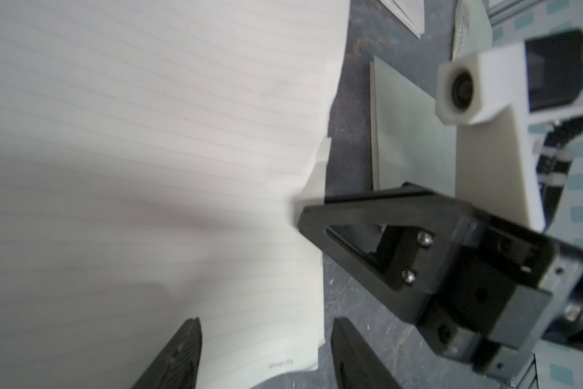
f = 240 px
### In the gripper frame, what is the left/right and up/down move toward the notebook at pixel (121, 119) (centimetres)?
Shift it 6.2 cm left and 7.0 cm up.

### How much farther forward along the tool axis is the notebook at pixel (121, 119) than the fingertips (centimetres)?
4.8 cm forward.

